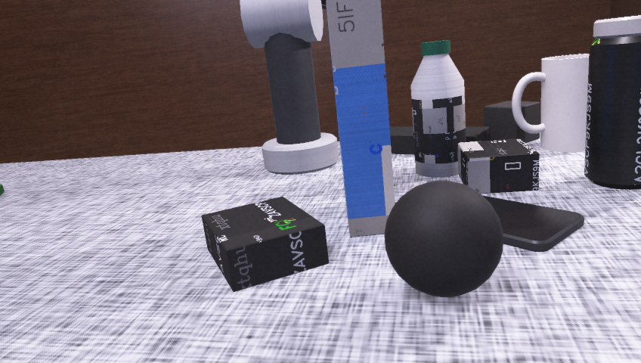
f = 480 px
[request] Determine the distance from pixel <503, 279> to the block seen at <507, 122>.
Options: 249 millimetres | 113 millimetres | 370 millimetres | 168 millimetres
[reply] 370 millimetres
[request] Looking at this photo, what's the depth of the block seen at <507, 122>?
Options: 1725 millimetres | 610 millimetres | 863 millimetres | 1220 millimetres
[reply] 610 millimetres
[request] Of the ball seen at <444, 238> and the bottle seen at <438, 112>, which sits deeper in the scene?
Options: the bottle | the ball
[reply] the bottle
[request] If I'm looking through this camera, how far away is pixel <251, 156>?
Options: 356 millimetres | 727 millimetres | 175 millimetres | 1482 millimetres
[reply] 727 millimetres
